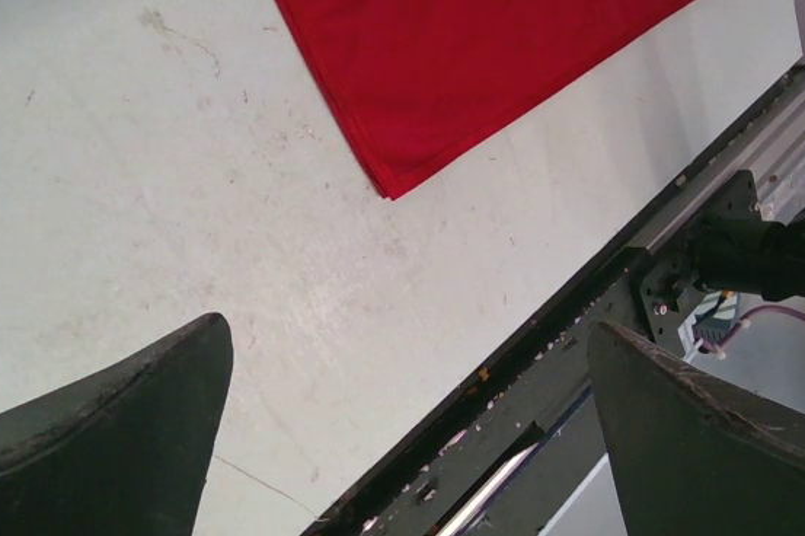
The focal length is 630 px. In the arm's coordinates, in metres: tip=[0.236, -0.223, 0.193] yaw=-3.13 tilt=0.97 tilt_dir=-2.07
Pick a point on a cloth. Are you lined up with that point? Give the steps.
Cloth: pixel (457, 8)
Where the gripper would land, going straight down: (182, 272)
Offset right in the picture ≈ 0.166 m
Offset up in the picture ≈ 0.152 m
Picture right, in the arm's axes = (cos(yaw), sin(yaw)) = (cos(-3.13), sin(-3.13)) = (-1.000, -0.012)
Picture up, in the arm's axes = (-sin(yaw), cos(yaw)) = (0.012, -1.000)
Move = offset right * picture right + offset up * picture up = 0.166 * (-1.000, -0.012) + 0.152 * (0.012, -1.000) = (-0.164, -0.154) m
New position = tip + move = (0.236, -0.223) + (-0.164, -0.154) = (0.072, -0.377) m
Length of the move = sqrt((-0.164)^2 + (-0.154)^2) = 0.225 m
Lined up (within 0.02 m)? 0.225 >= 0.02, so no
